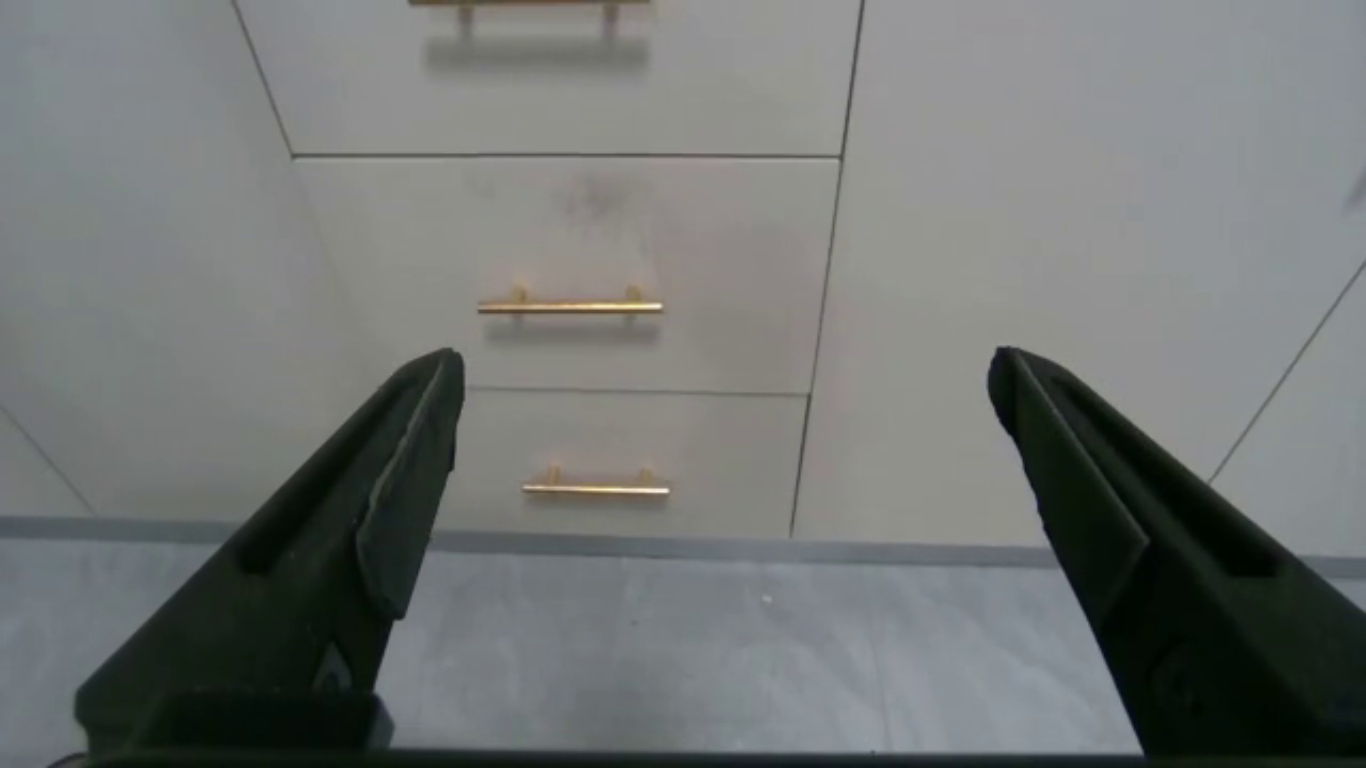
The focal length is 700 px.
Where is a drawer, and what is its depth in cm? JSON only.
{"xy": [705, 75], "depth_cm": 47.6}
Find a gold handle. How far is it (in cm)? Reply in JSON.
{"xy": [551, 487], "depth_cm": 75.5}
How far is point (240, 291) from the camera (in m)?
0.61
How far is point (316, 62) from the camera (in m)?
0.48
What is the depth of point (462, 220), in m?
0.56
